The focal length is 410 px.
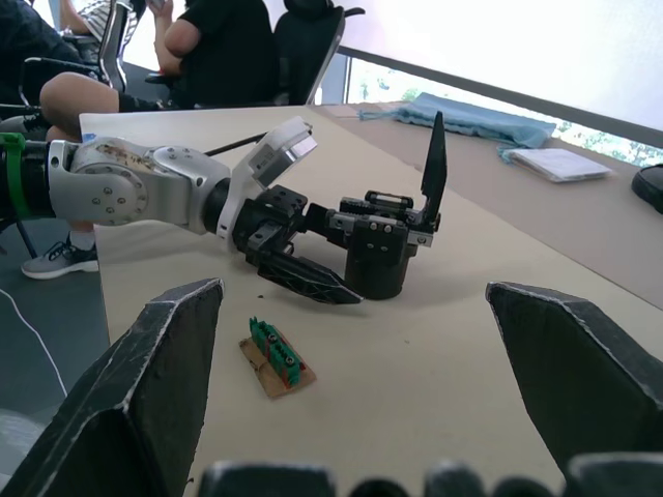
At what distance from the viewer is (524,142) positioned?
2.289ft

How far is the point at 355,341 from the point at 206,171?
172 mm

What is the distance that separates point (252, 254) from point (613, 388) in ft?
0.805

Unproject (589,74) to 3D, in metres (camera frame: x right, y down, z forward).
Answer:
(0.548, -0.368, 0.872)

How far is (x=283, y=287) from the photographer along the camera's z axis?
307 mm

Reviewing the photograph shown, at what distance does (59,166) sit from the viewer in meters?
0.282

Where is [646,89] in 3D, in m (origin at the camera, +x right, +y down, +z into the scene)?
(0.608, -0.303, 0.793)

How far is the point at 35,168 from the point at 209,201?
0.118 meters

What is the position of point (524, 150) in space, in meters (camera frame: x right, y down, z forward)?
(0.298, -0.148, 0.639)

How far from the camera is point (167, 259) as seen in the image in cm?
32.3

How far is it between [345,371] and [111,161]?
0.220 meters

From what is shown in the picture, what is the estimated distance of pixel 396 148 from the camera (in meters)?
0.636

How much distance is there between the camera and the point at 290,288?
29.1 cm

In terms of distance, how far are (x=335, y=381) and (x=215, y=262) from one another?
0.478 ft

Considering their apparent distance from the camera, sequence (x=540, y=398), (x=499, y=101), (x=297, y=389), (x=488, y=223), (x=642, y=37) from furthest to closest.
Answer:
(x=499, y=101) → (x=642, y=37) → (x=488, y=223) → (x=297, y=389) → (x=540, y=398)

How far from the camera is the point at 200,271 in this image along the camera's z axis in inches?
12.36

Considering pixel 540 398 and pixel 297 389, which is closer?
pixel 540 398

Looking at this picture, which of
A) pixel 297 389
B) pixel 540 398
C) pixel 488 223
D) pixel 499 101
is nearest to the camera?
pixel 540 398

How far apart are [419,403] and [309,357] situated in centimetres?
6.9

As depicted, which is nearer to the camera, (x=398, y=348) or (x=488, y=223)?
(x=398, y=348)

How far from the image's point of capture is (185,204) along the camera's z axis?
31.4 cm

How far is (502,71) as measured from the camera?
40.63 inches
